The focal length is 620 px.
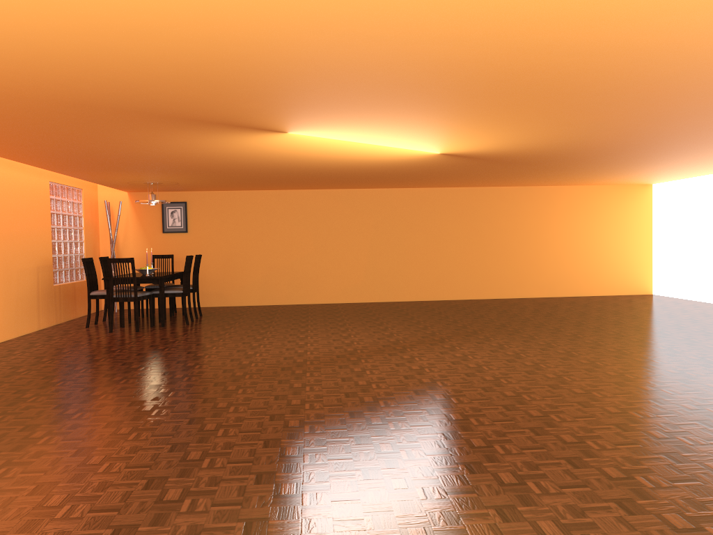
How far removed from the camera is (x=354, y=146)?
5.16m

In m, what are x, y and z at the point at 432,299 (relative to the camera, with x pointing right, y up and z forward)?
(1.15, -0.49, 9.42)

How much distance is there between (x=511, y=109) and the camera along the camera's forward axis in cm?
380

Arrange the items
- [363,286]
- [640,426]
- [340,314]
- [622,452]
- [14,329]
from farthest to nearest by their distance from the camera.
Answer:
[363,286]
[340,314]
[14,329]
[640,426]
[622,452]

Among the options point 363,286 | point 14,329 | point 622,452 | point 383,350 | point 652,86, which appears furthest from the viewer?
point 363,286

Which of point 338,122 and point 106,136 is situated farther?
point 106,136

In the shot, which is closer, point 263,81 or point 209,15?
point 209,15

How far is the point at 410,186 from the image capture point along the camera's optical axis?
29.6 feet

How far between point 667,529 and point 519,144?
382cm

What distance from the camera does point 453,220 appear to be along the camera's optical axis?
30.8 ft

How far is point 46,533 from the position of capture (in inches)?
78.3

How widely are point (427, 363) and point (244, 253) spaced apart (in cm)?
517

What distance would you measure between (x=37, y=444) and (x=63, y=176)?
5662 mm

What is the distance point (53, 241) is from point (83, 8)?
6.09 metres

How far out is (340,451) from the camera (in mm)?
2707

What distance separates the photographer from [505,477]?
93.5 inches

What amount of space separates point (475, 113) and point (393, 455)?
88.9 inches

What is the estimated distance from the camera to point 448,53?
104 inches

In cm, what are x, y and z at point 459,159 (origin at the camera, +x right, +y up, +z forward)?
(103, 107, 616)

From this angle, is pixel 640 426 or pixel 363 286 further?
pixel 363 286

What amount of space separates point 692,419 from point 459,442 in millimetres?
1235

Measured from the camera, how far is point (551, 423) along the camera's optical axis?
10.00 feet

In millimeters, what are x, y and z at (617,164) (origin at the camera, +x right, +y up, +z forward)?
(2909, 1143, 6870)
